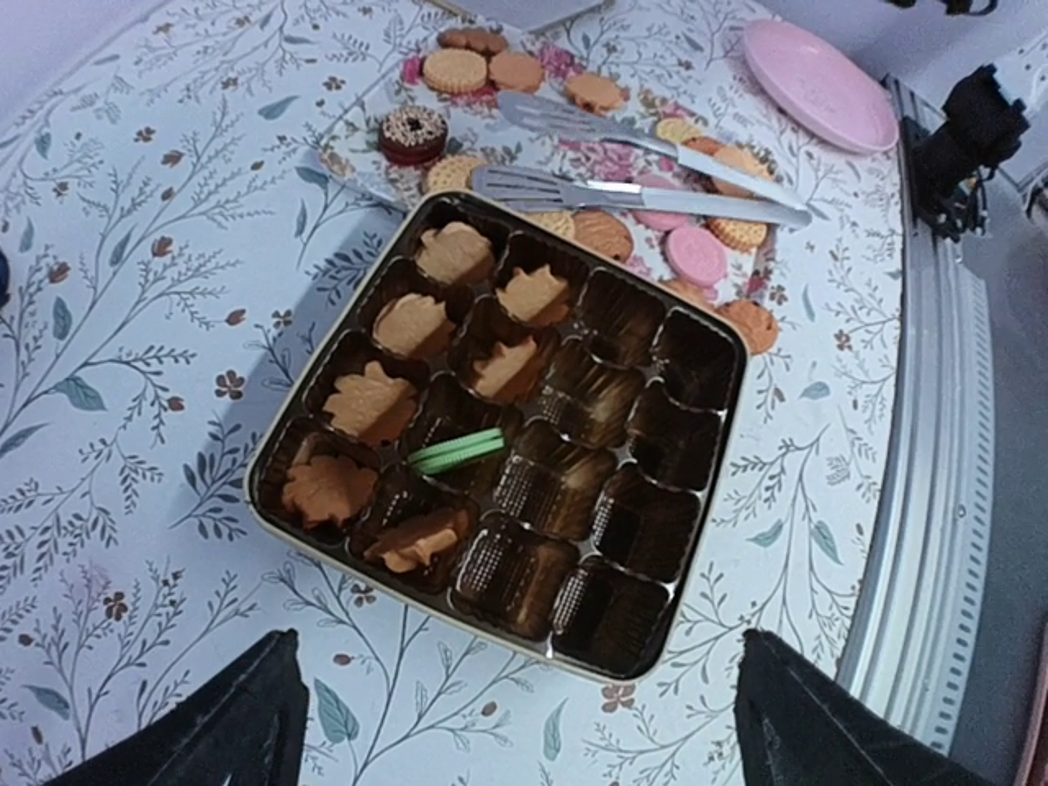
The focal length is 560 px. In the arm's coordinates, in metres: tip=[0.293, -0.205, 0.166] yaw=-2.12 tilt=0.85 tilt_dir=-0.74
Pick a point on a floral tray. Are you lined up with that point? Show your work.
Floral tray: at (482, 131)
Spot straight below the gripper: (460, 633)
Offset right in the picture ≈ 0.007 m
Offset up in the picture ≈ 0.303 m
Picture right, in the arm's axes = (cos(yaw), sin(yaw)) = (cos(-2.12), sin(-2.12)) = (-0.522, -0.853)
Picture up, in the arm's axes = (-sin(yaw), cos(yaw)) = (0.853, -0.522)
Move = offset right * picture right + offset up * picture up = 0.007 * (-0.522, -0.853) + 0.303 * (0.853, -0.522) = (0.255, -0.164) m
New position = tip + move = (0.293, -0.205) + (0.255, -0.164) = (0.548, -0.369) m
Length of the move = sqrt(0.255^2 + (-0.164)^2) = 0.303 m
Lined up (within 0.02 m)? 0.303 >= 0.02, so no
